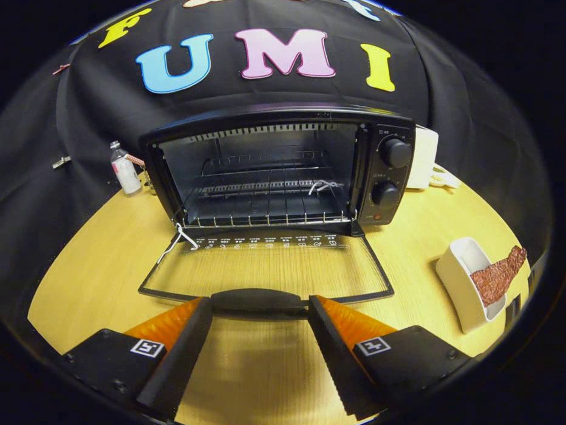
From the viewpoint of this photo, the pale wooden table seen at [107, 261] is 24.1 centimetres away.
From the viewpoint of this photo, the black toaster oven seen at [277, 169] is 37.0 centimetres away.
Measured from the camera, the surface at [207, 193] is 32.6 centimetres away.
